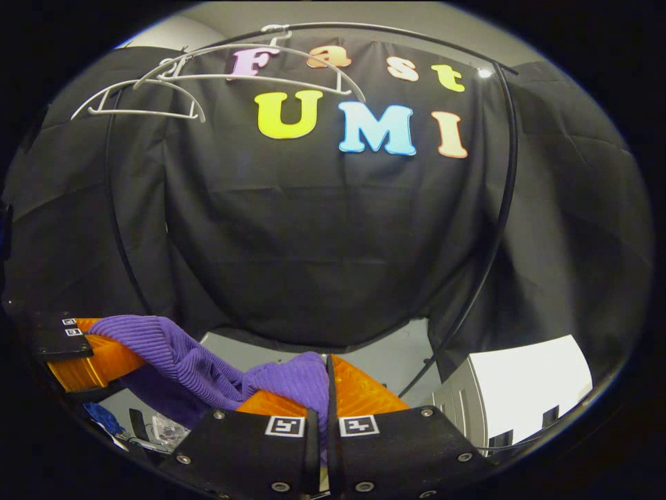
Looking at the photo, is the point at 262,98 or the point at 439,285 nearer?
the point at 262,98

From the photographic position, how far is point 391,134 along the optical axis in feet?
2.895

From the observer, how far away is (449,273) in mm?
1159

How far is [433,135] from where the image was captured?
0.874 metres

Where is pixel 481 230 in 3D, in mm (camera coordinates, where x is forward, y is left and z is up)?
(1006, -799, 121)

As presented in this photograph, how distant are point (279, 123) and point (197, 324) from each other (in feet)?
4.149

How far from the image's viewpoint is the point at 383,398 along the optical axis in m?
0.081

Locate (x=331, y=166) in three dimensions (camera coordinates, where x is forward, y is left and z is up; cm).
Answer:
(92.0, 0.1, 41.9)

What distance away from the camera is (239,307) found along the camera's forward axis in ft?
3.625

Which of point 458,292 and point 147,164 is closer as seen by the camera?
point 147,164

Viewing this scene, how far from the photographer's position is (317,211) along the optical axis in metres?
0.971

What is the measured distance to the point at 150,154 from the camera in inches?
27.11

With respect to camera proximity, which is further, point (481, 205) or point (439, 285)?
point (439, 285)

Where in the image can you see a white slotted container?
(522, 379)

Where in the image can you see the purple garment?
[189, 358]

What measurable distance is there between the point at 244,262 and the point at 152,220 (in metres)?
0.526

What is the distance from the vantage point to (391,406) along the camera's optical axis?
0.073 meters

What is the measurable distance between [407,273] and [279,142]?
0.975m

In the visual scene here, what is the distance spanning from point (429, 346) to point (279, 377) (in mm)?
1358
